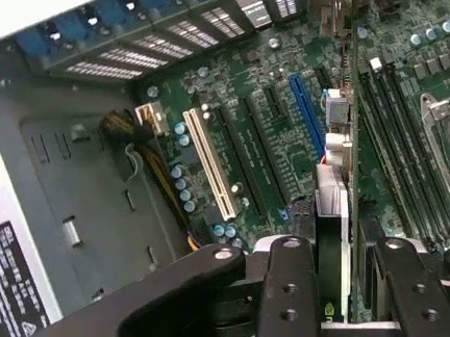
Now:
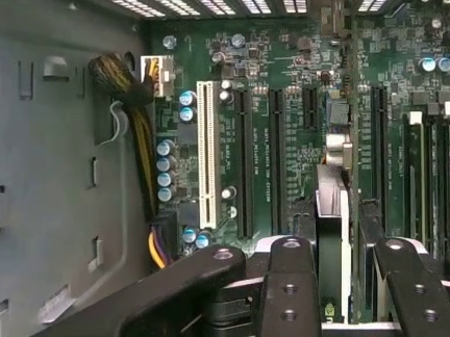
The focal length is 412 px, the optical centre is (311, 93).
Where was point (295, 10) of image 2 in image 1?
[236, 34]
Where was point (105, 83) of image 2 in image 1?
[116, 133]
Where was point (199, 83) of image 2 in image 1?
[185, 113]
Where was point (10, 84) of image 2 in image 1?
[55, 150]
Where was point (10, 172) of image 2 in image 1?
[75, 206]
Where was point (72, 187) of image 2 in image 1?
[118, 213]
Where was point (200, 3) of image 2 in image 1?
[164, 54]
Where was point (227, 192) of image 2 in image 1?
[235, 187]
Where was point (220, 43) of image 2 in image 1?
[190, 78]
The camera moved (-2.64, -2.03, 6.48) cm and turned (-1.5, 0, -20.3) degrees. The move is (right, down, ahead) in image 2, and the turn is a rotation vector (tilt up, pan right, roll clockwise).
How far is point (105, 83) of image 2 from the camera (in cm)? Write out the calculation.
Same point in image 1: (116, 133)
Lens distortion: small
With the camera's turn undone = (116, 133) rotated by (1.5, 0, 20.3) degrees = (116, 52)
Parallax in y = 52 − 83 = -31 px
Pixels from centre = 52 − 93 = -41 px
Depth = (focal length × move down − pixels from centre × move ahead) ÷ parallax = (412 × (-2.03) − (-41) × 6.48) ÷ (-31) = (-836.36 − (-265.68)) ÷ (-31) = -570.68 ÷ (-31) = 18.4 cm
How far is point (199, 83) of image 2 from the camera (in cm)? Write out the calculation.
Same point in image 1: (185, 113)
Lens distortion: small
With the camera's turn undone = (185, 113) rotated by (1.5, 0, 20.3) degrees = (188, 57)
Parallax in y = 57 − 83 = -26 px
Pixels from centre = 57 − 93 = -36 px
Depth = (focal length × move down − pixels from centre × move ahead) ÷ parallax = (412 × (-2.03) − (-36) × 6.48) ÷ (-26) = (-836.36 − (-233.28)) ÷ (-26) = -603.08 ÷ (-26) = 23.2 cm
